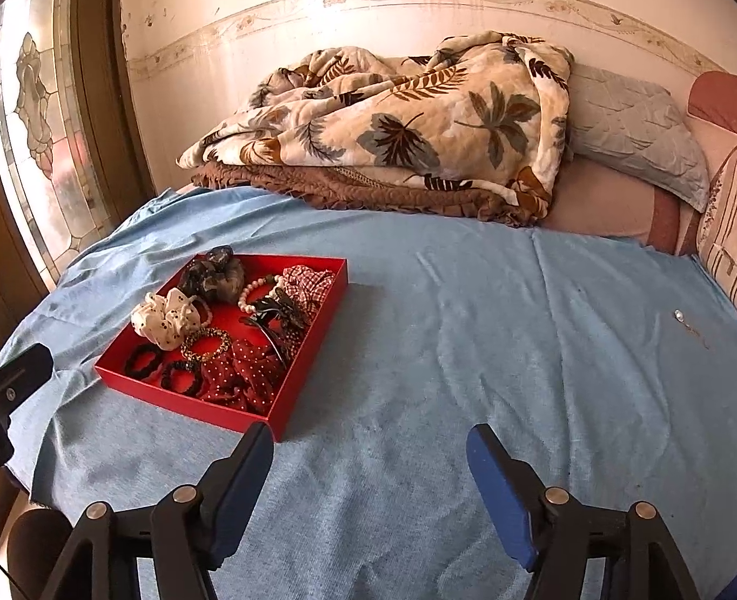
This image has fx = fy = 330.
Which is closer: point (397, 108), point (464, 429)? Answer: Point (464, 429) is nearer.
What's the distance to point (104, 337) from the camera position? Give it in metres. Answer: Roughly 0.350 m.
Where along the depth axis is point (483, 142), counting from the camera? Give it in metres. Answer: 0.503 m.
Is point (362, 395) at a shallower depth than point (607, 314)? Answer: yes
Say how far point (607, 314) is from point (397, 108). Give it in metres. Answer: Around 0.473 m, point to point.
